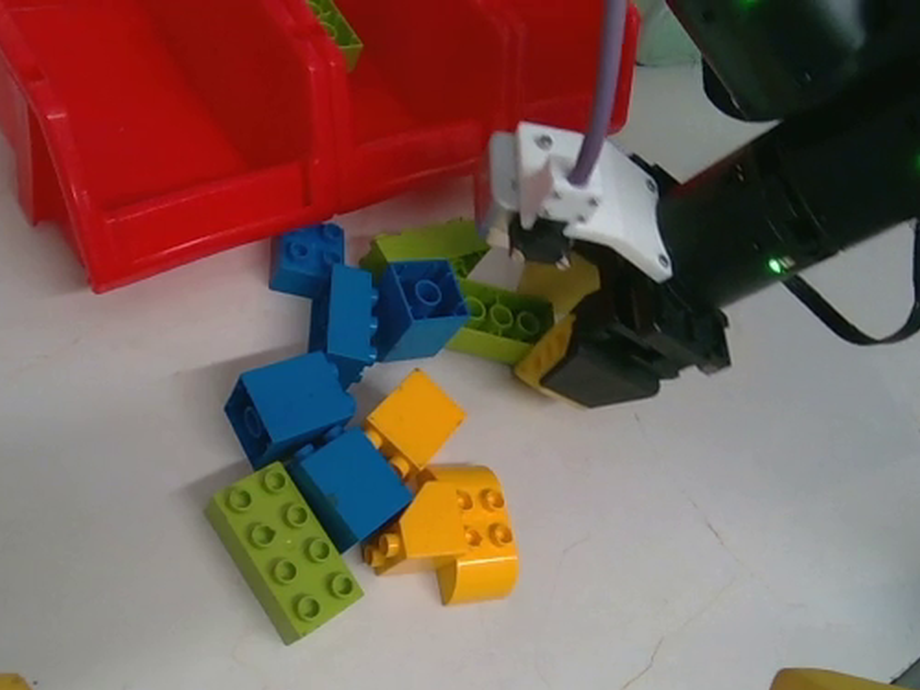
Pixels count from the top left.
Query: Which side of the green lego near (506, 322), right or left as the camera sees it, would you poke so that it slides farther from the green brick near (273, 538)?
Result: left
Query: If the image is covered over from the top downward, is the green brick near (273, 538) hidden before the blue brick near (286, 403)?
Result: no
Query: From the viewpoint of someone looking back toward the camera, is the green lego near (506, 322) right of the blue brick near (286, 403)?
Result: no
